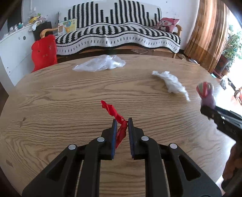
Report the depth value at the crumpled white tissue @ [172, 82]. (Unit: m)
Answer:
0.217 m
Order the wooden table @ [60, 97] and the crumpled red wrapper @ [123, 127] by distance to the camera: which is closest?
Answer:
The crumpled red wrapper
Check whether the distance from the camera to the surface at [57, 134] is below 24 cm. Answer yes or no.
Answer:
Yes
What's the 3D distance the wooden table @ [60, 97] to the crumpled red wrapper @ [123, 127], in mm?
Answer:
196 mm
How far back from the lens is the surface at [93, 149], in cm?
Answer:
6.2 cm
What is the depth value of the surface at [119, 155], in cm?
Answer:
13.6 cm
